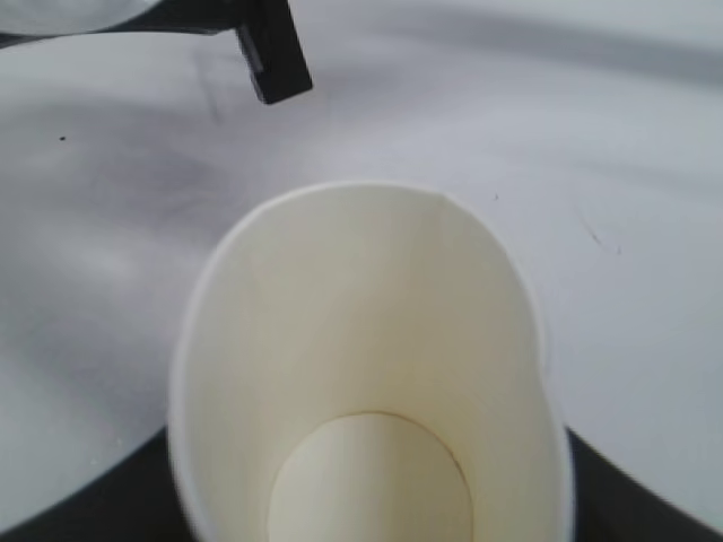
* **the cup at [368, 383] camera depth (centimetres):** 15.4
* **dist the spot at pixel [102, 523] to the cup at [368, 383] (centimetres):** 9.3
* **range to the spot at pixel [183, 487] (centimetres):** 7.8
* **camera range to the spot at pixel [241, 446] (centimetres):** 10.9
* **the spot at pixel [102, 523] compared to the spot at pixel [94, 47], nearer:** spot at pixel [102, 523]
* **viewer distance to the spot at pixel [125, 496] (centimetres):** 7.3
